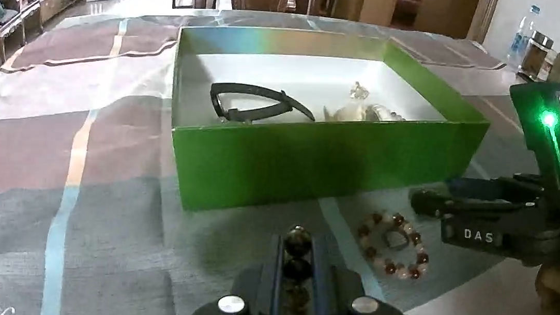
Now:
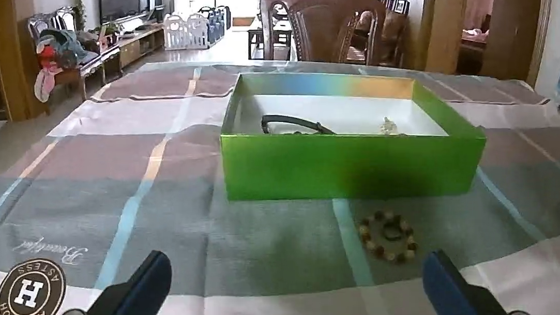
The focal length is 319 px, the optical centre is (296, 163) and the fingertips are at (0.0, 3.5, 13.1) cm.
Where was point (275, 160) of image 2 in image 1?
[243, 157]
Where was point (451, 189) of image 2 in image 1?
[445, 176]
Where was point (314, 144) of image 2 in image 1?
[291, 135]
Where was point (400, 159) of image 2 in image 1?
[396, 147]
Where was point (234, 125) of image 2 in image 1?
[178, 99]
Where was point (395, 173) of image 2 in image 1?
[388, 162]
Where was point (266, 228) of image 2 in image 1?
[242, 253]
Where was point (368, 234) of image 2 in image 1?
[371, 246]
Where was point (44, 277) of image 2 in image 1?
out of view
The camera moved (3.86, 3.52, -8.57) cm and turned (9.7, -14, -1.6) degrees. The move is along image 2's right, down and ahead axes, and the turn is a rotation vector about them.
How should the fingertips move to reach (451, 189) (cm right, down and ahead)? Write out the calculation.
Same point in image 1: (445, 176)
Lens distortion: large, but it has little effect on this depth
Without the rotation = (445, 176) rotated by (-9.7, 14, 1.6) degrees = (559, 245)
Shift in x = 559 - 451 = 108 px
Pixels from centre = 559 - 296 = 263 px
Depth = (focal length * move right - pixels from centre * move ahead) / shift = (319 * 3.86 - 263 * (-8.57)) / 108 = (1231.34 - (-2253.91)) / 108 = 3485.25 / 108 = 32.3 cm
Right of the camera ~ 17.3 cm
Down from the camera ~ 2.9 cm
Offset = (right, down, depth) - fingertips = (17.3, 2.9, 32.3) - (0.0, 3.5, 13.1) = (17.3, -0.6, 19.2) cm
Between the fingers? no
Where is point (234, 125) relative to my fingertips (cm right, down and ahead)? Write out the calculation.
Same point in image 1: (178, 99)
Lens distortion: too large to triangulate
Depth ~ 37.3 cm
Right of the camera = (x - centre x) * depth / focal length = (234 - 296) * 37.3 / 319 = -7.2 cm
Down from the camera = (y - centre y) * depth / focal length = (125 - 163) * 37.3 / 319 = -4.4 cm
Offset = (right, down, depth) - fingertips = (-7.2, -4.4, 37.3) - (0.0, 3.5, 13.1) = (-7.2, -7.9, 24.2) cm
Between the fingers? no
